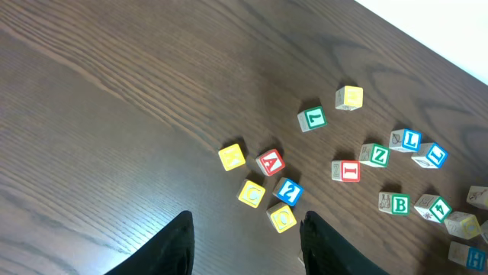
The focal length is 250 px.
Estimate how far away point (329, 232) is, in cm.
7.3
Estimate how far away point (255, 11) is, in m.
0.407
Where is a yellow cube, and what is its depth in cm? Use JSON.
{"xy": [231, 156], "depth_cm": 35.0}
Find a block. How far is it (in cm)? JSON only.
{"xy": [429, 157], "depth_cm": 38.6}
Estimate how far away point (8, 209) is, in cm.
33.5
